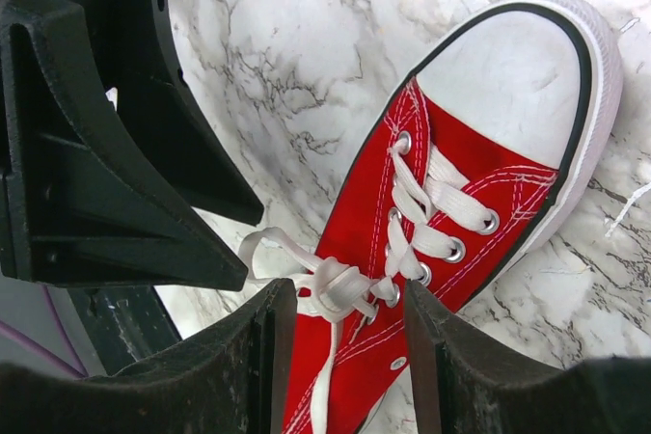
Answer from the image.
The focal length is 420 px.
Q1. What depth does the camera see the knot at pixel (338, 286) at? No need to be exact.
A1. It's roughly 17 cm from the lens.

